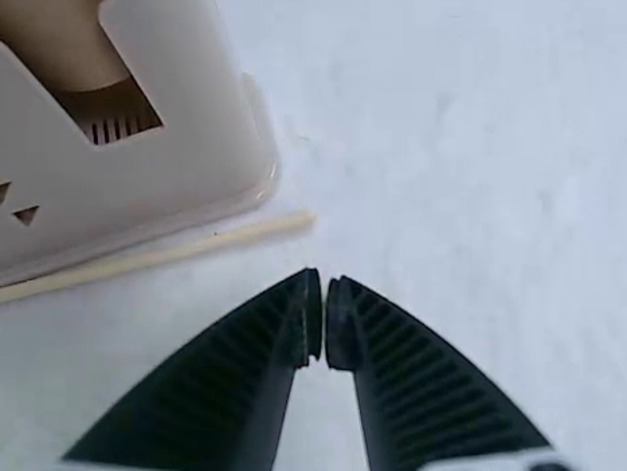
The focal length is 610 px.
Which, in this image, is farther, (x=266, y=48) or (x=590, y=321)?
(x=266, y=48)

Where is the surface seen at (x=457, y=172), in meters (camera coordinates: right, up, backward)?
(0.058, 0.025, -0.242)

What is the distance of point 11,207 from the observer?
20.5cm

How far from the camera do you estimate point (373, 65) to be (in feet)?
0.902

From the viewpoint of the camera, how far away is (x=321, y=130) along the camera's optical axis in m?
0.262

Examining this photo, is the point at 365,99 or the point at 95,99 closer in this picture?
the point at 95,99

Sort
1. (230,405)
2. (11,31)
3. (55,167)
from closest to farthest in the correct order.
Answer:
1. (230,405)
2. (11,31)
3. (55,167)

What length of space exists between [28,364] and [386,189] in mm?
150

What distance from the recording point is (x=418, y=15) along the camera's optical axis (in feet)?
0.932

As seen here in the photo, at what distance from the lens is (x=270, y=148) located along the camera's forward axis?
0.850ft

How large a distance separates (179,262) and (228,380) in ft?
0.481

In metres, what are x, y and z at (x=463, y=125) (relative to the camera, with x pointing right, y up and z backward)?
(0.063, 0.046, -0.251)

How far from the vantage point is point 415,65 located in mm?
271

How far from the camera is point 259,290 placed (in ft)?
0.763

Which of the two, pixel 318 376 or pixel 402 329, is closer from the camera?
pixel 402 329

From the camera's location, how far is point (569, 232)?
22.2 centimetres

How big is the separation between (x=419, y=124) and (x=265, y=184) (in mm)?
71

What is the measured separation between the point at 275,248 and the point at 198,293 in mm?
34

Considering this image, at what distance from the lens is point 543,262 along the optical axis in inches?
8.61

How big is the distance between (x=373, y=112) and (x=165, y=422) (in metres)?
0.195

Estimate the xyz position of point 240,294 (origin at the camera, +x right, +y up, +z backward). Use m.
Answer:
(-0.027, -0.022, -0.233)

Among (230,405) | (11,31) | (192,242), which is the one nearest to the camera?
(230,405)

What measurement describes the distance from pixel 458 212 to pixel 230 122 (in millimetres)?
94
